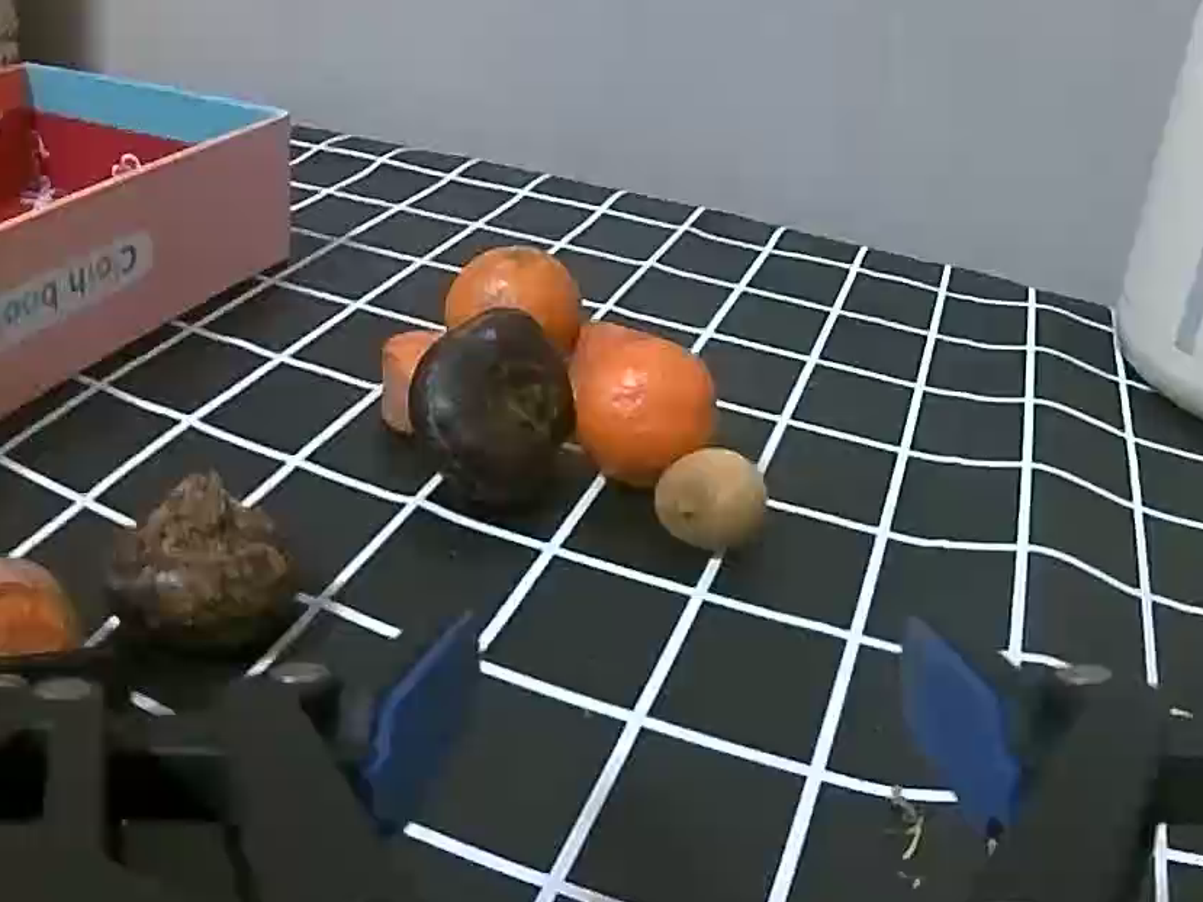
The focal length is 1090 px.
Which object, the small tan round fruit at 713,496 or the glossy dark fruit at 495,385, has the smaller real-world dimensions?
the small tan round fruit
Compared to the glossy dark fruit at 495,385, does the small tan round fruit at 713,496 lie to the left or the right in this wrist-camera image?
right
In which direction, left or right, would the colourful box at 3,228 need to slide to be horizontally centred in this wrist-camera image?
right
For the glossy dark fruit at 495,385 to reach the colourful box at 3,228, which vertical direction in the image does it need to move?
up
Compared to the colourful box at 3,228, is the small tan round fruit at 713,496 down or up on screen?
down
